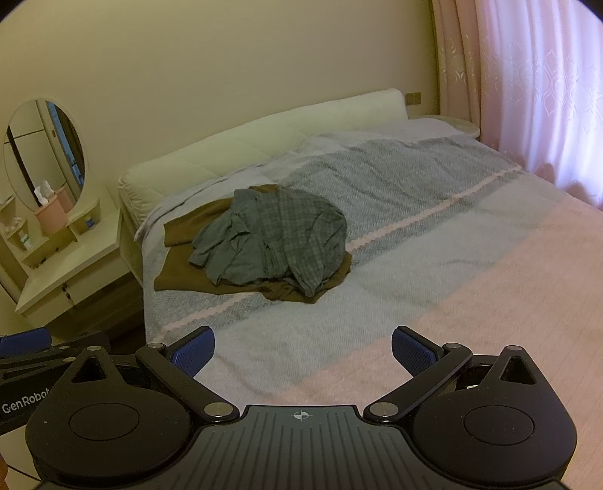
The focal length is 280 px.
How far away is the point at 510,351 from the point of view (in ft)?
0.252

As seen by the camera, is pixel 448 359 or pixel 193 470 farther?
pixel 448 359

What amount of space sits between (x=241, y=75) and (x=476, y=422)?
4.261 feet

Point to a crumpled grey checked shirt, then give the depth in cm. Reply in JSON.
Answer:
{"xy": [274, 237], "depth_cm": 66.5}

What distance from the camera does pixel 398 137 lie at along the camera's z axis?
3.238ft

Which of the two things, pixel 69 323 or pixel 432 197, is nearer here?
pixel 432 197

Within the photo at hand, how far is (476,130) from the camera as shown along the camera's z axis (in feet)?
4.372

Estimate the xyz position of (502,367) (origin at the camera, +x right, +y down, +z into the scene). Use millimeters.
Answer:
(63, 31, 69)

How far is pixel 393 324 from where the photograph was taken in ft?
1.828

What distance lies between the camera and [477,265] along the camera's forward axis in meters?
0.616

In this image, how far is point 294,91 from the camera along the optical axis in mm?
1131

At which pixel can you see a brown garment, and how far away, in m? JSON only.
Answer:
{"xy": [180, 256], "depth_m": 0.733}

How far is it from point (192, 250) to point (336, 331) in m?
0.437

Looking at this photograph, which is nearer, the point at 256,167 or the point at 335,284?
the point at 335,284

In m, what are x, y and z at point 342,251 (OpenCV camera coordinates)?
(0.099, -0.040, 0.679)

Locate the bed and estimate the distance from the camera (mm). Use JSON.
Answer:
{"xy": [471, 264], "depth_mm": 623}

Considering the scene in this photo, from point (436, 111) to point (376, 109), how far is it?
30.24 inches

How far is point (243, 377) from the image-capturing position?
1.738 ft

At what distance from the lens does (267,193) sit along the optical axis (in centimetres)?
75.0

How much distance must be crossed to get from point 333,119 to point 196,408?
4.276 feet
